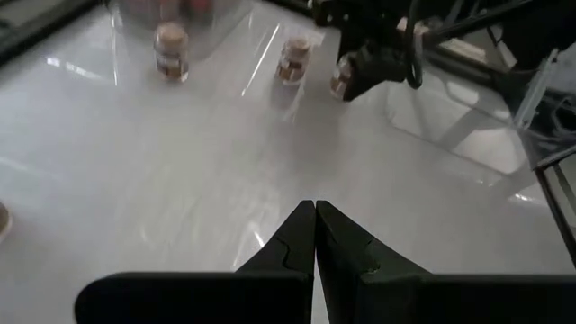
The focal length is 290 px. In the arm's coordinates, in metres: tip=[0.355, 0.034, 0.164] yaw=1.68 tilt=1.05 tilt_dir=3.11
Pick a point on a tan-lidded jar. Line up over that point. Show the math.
Tan-lidded jar: pixel (171, 40)
Going straight down, the gripper lands at: (252, 316)
Offset right in the image ≈ -0.127 m
Offset up in the image ≈ 0.268 m
Image right, in the arm's axes = (cos(yaw), sin(yaw)) = (cos(1.68), sin(1.68)) = (-0.109, 0.994)
Image up, in the arm's axes = (-sin(yaw), cos(yaw)) = (-0.994, -0.109)
Move = offset right × image right + offset up × image up = -0.127 × (-0.109, 0.994) + 0.268 × (-0.994, -0.109) = (-0.253, -0.155) m
Target = tip + move = (0.355, 0.034) + (-0.253, -0.155) = (0.102, -0.121) m
Distance to move = √((-0.253)² + (-0.155)²) = 0.297 m
Lined up before the move (within 0.02 m)? 0.297 ≥ 0.02, so no
